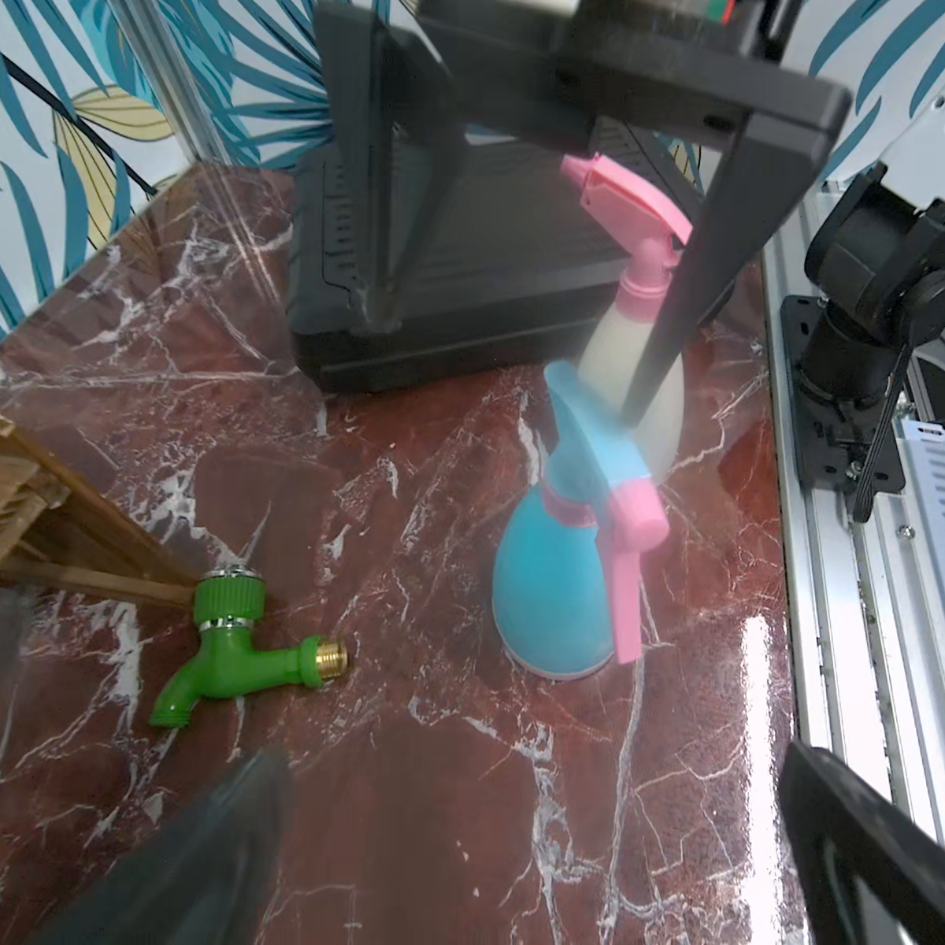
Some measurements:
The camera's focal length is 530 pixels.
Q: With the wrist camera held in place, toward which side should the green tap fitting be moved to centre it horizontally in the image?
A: right
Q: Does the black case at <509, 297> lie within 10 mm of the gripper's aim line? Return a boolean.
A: False
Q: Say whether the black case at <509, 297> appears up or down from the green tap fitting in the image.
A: up
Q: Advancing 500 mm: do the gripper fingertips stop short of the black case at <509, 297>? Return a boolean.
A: False
